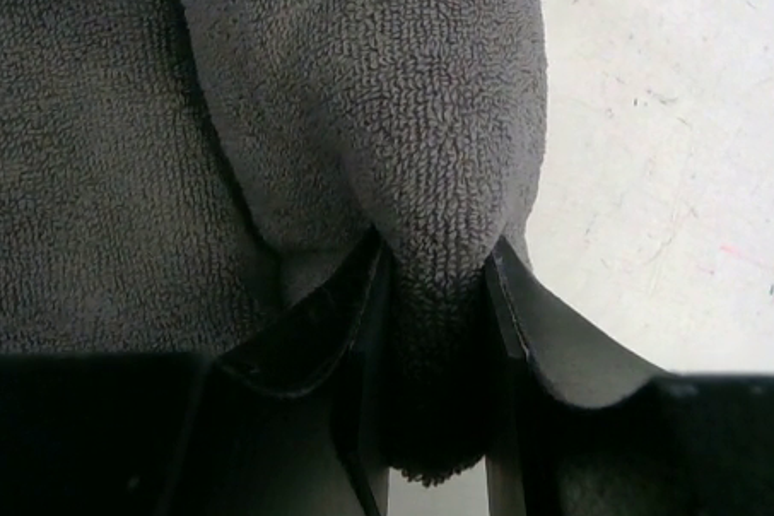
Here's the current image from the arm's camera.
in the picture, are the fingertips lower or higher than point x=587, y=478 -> Higher.
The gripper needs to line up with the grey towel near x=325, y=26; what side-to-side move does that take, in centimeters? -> Left 2 centimeters.
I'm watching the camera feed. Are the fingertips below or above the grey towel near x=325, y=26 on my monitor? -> Below.
